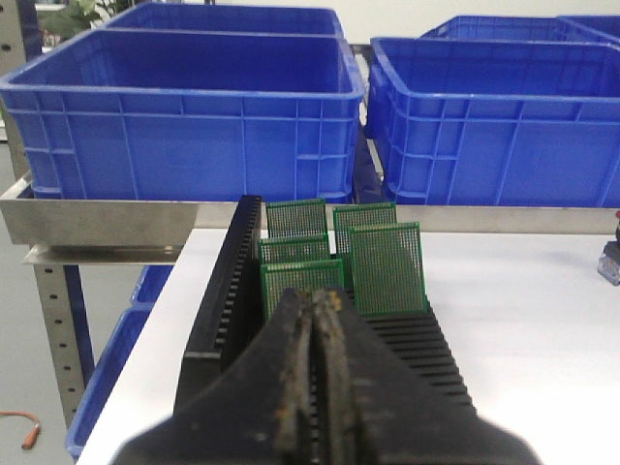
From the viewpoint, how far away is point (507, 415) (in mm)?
352

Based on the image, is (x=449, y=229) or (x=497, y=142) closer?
(x=497, y=142)

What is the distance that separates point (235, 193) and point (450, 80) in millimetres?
431

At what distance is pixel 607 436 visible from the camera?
334 mm

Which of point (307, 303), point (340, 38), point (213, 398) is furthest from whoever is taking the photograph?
point (340, 38)

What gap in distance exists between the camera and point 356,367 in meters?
0.076

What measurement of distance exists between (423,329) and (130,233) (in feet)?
1.231

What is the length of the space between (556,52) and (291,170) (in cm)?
50.7

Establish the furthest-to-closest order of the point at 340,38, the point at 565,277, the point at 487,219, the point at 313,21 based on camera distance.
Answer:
the point at 313,21 > the point at 340,38 > the point at 487,219 > the point at 565,277

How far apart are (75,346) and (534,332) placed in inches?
26.39

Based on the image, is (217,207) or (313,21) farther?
(313,21)

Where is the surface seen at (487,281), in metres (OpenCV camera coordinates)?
(0.188, 0.073, 0.510)

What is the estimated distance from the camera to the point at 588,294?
49.2 cm

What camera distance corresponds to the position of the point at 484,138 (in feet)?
1.804

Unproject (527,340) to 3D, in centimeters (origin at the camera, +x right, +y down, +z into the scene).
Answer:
(19.3, 11.3, 42.8)

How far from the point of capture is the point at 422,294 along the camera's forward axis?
1.307 feet

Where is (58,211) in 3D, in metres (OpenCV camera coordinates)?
(-0.296, -0.002, 0.567)

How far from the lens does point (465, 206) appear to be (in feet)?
1.928

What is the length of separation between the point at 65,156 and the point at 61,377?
17.12 inches

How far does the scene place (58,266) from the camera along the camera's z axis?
69.8 centimetres

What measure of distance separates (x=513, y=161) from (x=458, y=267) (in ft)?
0.480

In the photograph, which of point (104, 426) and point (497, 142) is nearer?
point (104, 426)

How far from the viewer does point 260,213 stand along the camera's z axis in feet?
1.437
